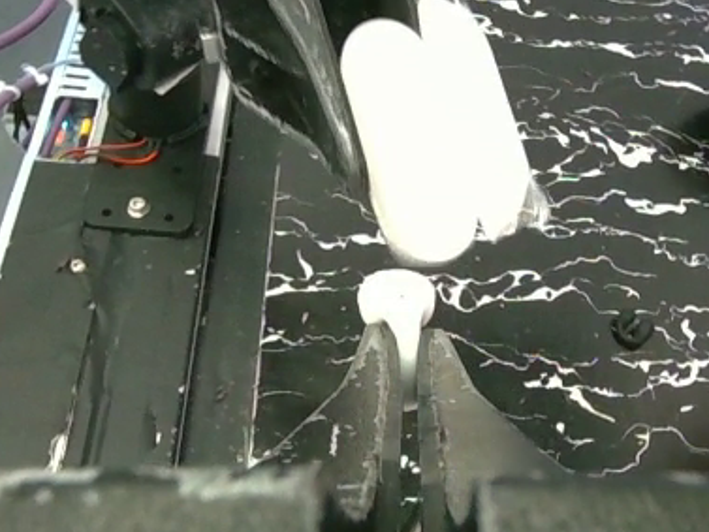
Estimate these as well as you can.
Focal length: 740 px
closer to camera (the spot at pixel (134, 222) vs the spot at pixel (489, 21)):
The spot at pixel (134, 222)
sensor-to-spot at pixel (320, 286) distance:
50.2 cm
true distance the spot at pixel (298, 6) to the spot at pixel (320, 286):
31.2 cm
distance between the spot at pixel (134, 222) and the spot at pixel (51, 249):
5.3 cm
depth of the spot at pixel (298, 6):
20.2 cm
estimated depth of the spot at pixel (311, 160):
55.3 cm
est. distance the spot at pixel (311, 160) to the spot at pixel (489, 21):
23.4 cm
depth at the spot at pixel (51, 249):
48.8 cm
